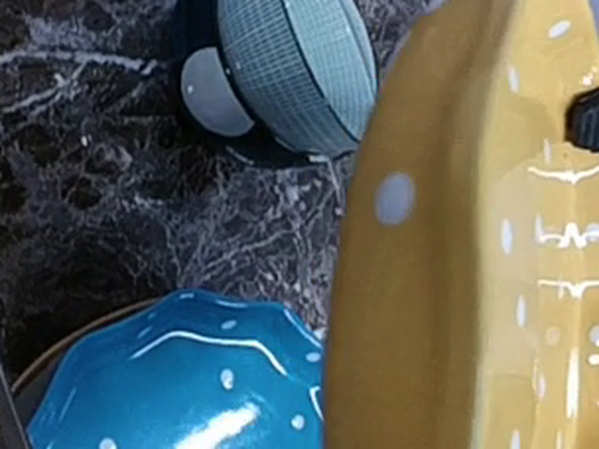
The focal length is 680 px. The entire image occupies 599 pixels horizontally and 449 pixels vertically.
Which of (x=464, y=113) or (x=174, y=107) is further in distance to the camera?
(x=174, y=107)

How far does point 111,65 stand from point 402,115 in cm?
24.9

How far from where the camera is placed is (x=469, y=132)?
0.074 m

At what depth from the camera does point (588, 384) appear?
0.702 feet

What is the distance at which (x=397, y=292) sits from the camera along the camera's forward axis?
7.5cm

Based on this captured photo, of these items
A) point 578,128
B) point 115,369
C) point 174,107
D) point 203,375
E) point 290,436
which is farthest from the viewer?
point 174,107

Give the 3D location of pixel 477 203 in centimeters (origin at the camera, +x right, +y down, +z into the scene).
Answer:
(1.9, -0.2, 7.1)

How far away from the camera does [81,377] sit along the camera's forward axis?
0.234 m

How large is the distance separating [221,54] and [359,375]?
21.8 cm

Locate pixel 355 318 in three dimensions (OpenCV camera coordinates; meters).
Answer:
(0.006, 0.011, 0.078)

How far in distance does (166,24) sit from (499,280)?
0.973 ft

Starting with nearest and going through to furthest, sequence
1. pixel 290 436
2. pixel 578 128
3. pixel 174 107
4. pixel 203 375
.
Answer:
pixel 578 128 → pixel 203 375 → pixel 290 436 → pixel 174 107

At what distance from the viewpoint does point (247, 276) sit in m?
0.347

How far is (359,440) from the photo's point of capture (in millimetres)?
75

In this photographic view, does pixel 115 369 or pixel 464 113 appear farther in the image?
pixel 115 369

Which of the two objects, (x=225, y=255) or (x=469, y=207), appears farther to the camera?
(x=225, y=255)

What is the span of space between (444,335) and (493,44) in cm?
3.9

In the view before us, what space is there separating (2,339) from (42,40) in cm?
12.8

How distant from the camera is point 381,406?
0.074m

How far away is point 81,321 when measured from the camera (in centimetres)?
27.5

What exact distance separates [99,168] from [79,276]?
0.162 feet

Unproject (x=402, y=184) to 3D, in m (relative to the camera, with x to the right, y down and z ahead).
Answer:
(0.012, -0.005, 0.078)

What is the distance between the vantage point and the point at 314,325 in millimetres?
376
